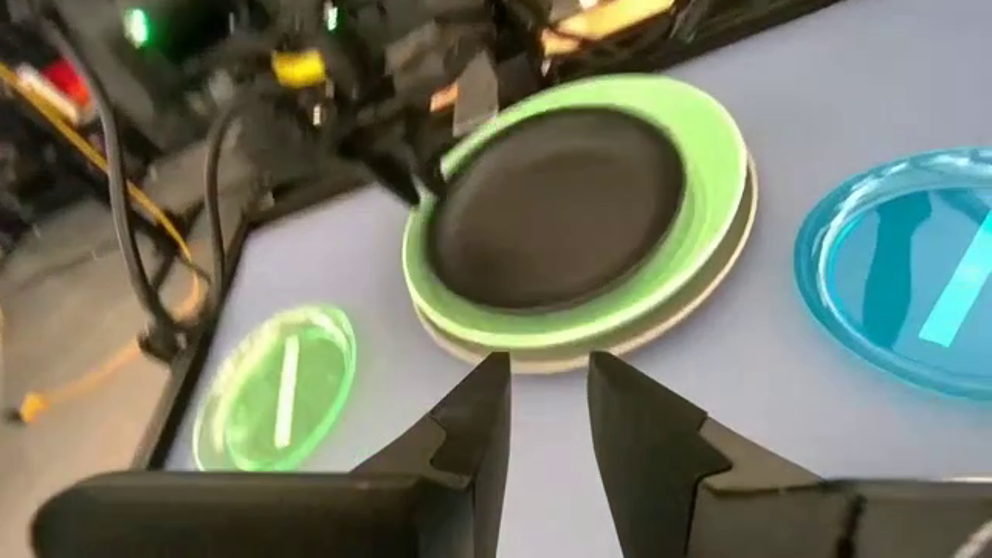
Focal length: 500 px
1. Suppose a half-photo thumbnail must include the part of the light green plate at (706, 148). Which half, left or right, should it show?
right
2. In photo terms, if a rope tied to the grey plate at (681, 310) is pulled leftwards, does the grey plate at (681, 310) move away from the centre or toward the centre?
toward the centre
